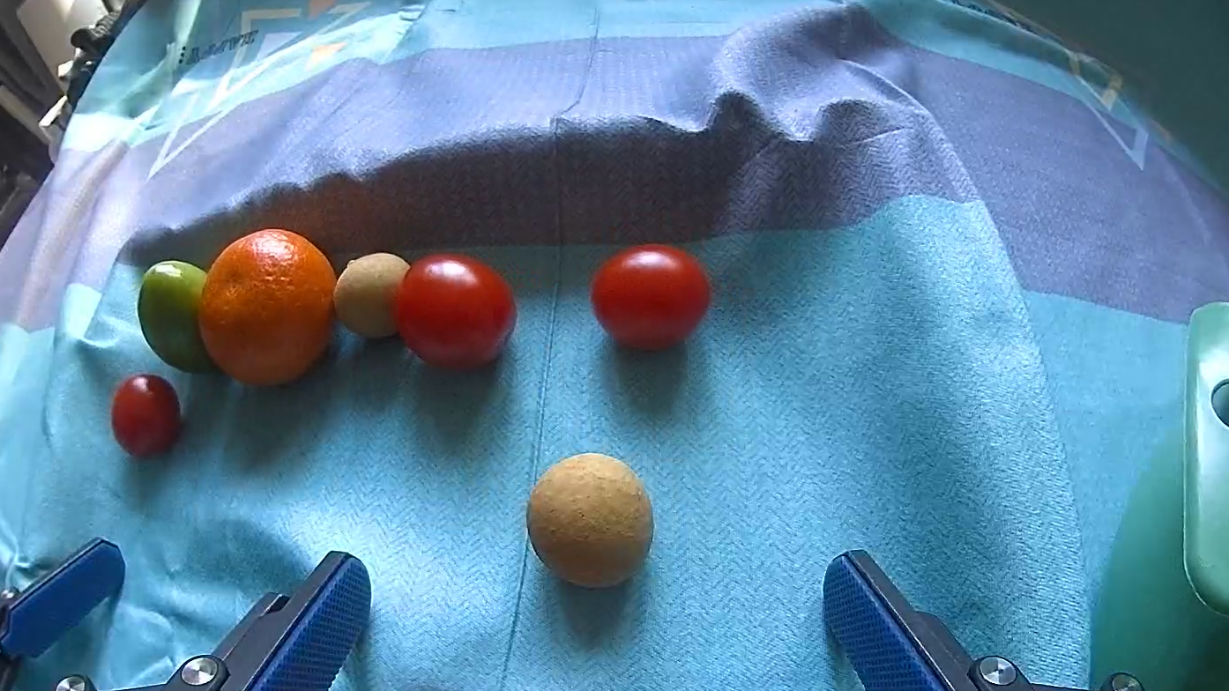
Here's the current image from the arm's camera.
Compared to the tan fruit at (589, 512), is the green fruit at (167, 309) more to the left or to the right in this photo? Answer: Left
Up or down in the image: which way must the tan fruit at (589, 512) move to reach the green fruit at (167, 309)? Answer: Up
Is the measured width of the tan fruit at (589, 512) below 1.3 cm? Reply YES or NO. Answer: NO
